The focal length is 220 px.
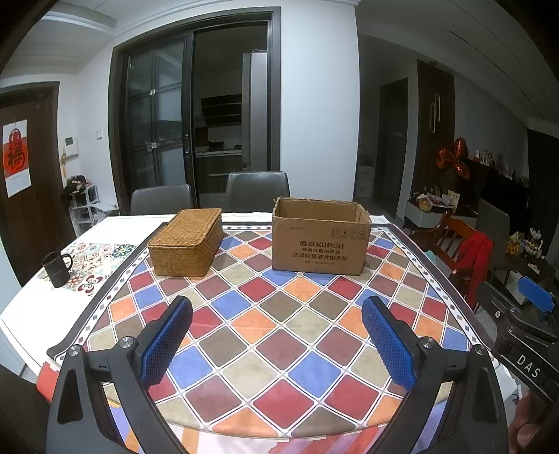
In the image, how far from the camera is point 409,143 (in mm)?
2247

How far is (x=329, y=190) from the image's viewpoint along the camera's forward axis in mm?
1644

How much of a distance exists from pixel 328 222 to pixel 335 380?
0.32 m

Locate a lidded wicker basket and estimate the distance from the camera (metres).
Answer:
[187,240], 0.503 metres

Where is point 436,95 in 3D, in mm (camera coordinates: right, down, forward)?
(1968, -1759, 1660)

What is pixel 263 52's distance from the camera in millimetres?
1276

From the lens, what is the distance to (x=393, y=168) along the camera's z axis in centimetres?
285.0

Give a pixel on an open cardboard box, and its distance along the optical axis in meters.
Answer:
[320,235], 0.486 meters

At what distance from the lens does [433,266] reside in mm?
547

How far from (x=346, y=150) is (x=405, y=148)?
1650mm

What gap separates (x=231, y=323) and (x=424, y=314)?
16.90 inches

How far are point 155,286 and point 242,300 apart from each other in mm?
235

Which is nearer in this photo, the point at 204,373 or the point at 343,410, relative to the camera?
the point at 343,410

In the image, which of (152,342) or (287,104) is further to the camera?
(287,104)

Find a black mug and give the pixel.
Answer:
[57,269]

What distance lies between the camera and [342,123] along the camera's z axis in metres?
1.40

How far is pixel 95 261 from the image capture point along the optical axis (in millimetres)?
555

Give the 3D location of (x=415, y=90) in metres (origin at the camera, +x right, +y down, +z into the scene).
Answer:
(1.738, -1.838, 1.798)

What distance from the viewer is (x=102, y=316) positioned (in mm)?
356

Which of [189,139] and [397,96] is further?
[397,96]

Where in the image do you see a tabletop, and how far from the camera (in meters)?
[280, 335], 0.370 meters
